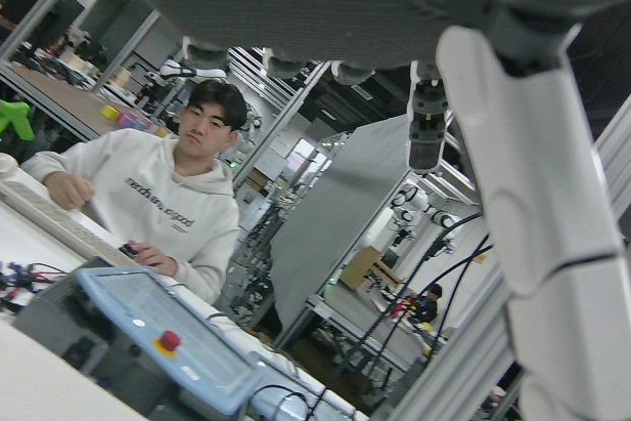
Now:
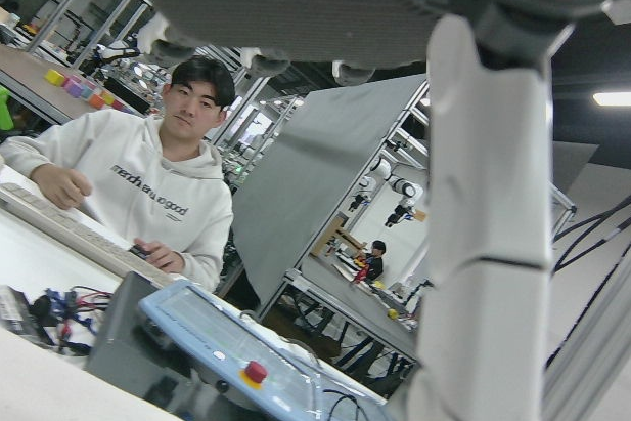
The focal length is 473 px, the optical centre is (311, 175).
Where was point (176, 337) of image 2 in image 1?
[101, 303]
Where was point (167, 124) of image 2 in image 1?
[180, 142]
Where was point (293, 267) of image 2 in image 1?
[315, 293]
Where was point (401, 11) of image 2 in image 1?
on the gripper
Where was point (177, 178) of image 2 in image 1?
[186, 192]
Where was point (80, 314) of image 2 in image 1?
[34, 286]
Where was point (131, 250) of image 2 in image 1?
[120, 248]
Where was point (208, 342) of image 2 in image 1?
[132, 311]
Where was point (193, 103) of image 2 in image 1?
[203, 123]
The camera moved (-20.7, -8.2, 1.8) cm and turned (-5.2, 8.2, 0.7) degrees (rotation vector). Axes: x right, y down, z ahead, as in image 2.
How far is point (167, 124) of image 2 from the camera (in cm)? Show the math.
Match in image 1: (180, 142)
Lens distortion: small
With the camera's turn undone = (180, 142) rotated by (5.2, -8.2, -0.7) degrees = (101, 98)
Shift in x = 101 - 167 = -66 px
Pixels from centre = 101 - 311 = -210 px
Depth = (focal length · move right - pixels from centre · move ahead) / shift = (473 · (-20.7) - (-210) · 1.8) / (-66) = (-9791.1 - (-378)) / (-66) = -9413.1 / (-66) = 142.6 cm
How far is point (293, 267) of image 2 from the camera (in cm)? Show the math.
Match in image 1: (315, 293)
Lens distortion: small
With the camera's turn undone = (315, 293) rotated by (5.2, -8.2, -0.7) degrees = (249, 249)
Shift in x = 249 - 293 = -44 px
Pixels from centre = 249 - 311 = -62 px
Depth = (focal length · move right - pixels from centre · move ahead) / shift = (473 · (-20.7) - (-62) · 1.8) / (-44) = (-9791.1 - (-111.6)) / (-44) = -9679.5 / (-44) = 220.0 cm
